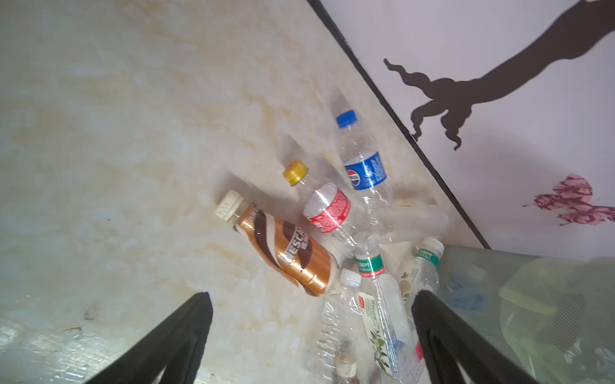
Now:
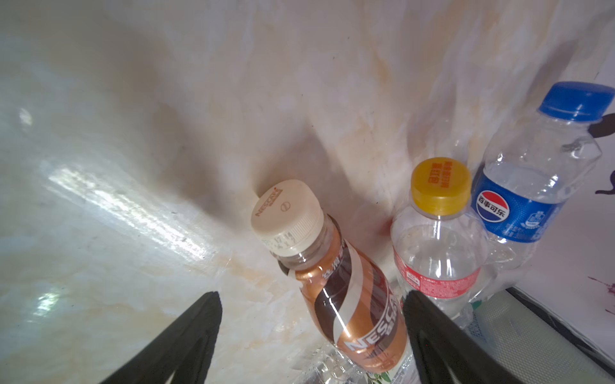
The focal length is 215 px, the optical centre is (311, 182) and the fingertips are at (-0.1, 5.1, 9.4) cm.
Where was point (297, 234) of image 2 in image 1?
[229, 202]
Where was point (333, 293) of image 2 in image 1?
[258, 228]
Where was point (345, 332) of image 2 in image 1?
[275, 250]
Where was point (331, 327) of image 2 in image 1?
[268, 250]
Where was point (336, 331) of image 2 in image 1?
[271, 251]
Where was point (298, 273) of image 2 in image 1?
[239, 224]
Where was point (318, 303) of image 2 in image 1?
[255, 237]
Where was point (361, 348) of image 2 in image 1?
[290, 258]
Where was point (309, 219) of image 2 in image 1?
[233, 196]
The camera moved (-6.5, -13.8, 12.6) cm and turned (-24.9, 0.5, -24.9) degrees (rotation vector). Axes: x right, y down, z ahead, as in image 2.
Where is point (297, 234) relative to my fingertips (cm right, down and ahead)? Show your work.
In image 1: (229, 202)
Lens distortion: small
With the camera's turn undone = (229, 202) rotated by (24.9, -0.5, 24.9) degrees = (240, 66)
Shift in y = 66 - 234 = -168 px
Pixels from centre = 66 - 182 = -116 px
Depth = (focal length · move down - pixels from centre · move ahead) / shift = (215 · (-13.8) - (-116) · 12.6) / (-168) = (-2967 - (-1461.6)) / (-168) = -1505.4 / (-168) = 9.0 cm
Right of the camera ≈ -0.6 cm
Down from the camera ≈ 2.0 cm
From the fingertips = (right, down, depth) - fingertips = (-0.6, 2.0, 9.0) - (-0.1, 5.1, 9.4) = (-0.5, -3.1, -0.4) cm
Between the fingers? no
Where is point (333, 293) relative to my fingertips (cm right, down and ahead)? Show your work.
In image 1: (258, 228)
Lens distortion: small
With the camera's turn undone = (258, 228) rotated by (24.9, -0.5, 24.9) degrees = (260, 108)
Shift in y = 108 - 293 = -185 px
Pixels from centre = 108 - 182 = -74 px
Depth = (focal length · move down - pixels from centre · move ahead) / shift = (215 · (-13.8) - (-74) · 12.6) / (-185) = (-2967 - (-932.4)) / (-185) = -2034.6 / (-185) = 11.0 cm
Right of the camera ≈ 1.1 cm
Down from the camera ≈ 5.3 cm
From the fingertips = (right, down, depth) - fingertips = (1.1, 5.3, 11.0) - (-0.1, 5.1, 9.4) = (1.2, 0.2, 1.6) cm
Between the fingers? maybe
